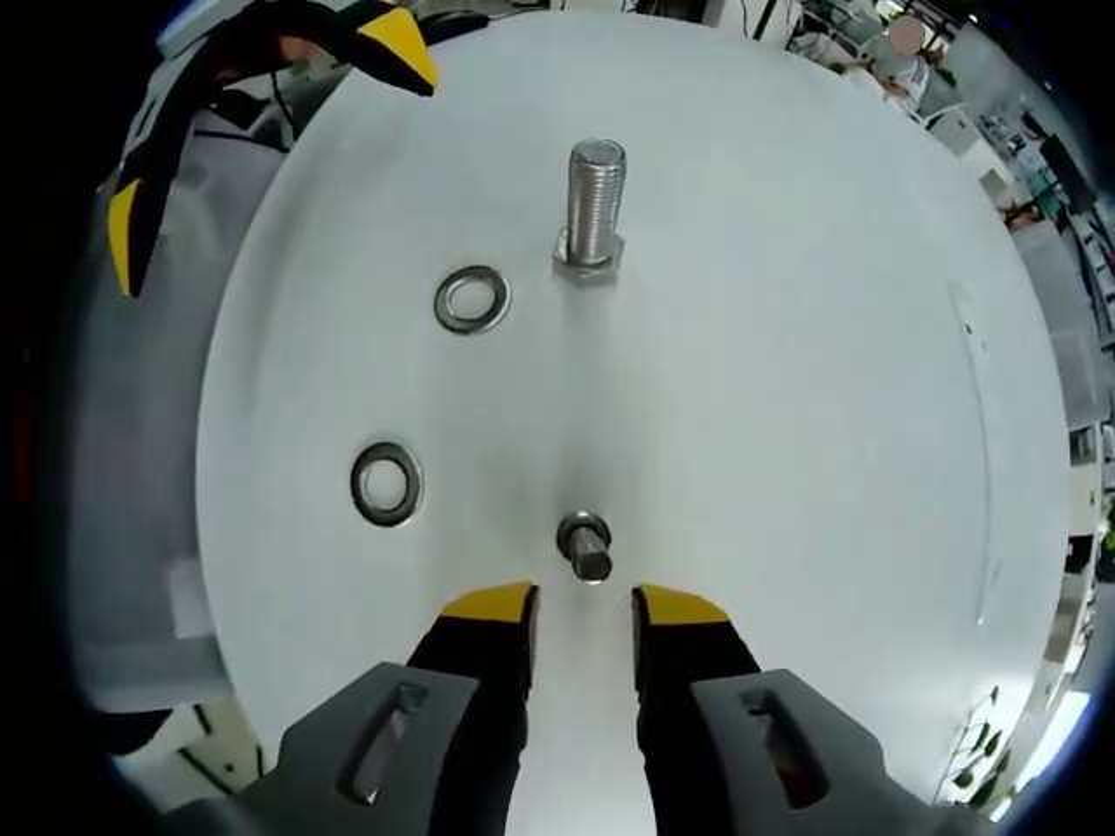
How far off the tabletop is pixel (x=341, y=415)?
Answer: approx. 0.0 cm
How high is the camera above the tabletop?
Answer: approx. 14.3 cm
